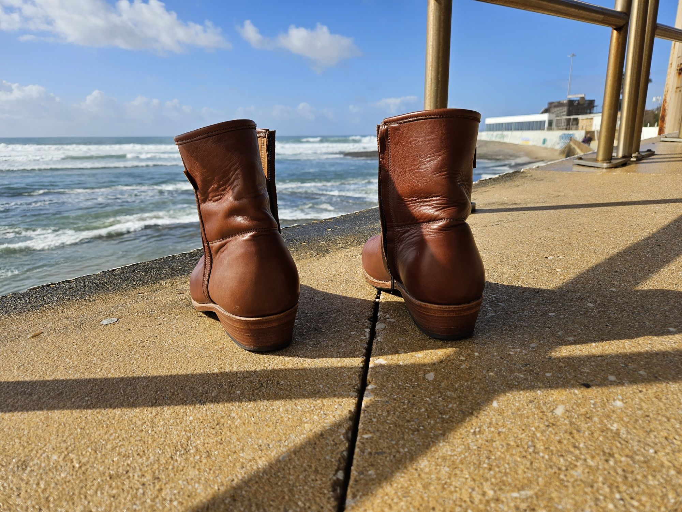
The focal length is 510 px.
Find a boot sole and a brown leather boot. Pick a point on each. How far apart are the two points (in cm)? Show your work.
Boot sole: at (435, 312), depth ~ 49.1 cm
Brown leather boot: at (240, 234), depth ~ 49.7 cm
Gap across the image ~ 20.2 cm
Depth gap = 49.7 - 49.1 = 0.6 cm
Distance = sqrt(gap across the image**2 + depth gap**2) = sqrt(20.2**2 + 0.6**2) = 20.2 cm
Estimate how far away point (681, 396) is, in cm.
39.5
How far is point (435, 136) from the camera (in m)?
0.485
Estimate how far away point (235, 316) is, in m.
0.489
